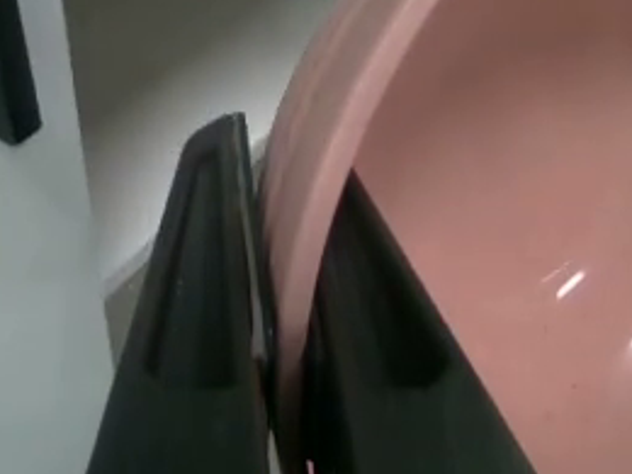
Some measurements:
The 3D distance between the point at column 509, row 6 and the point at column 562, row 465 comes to 0.09 metres.
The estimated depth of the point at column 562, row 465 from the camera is 0.16 metres.
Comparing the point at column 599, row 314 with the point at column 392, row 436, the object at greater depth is the point at column 599, row 314.
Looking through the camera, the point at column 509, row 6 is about 0.12 metres away.
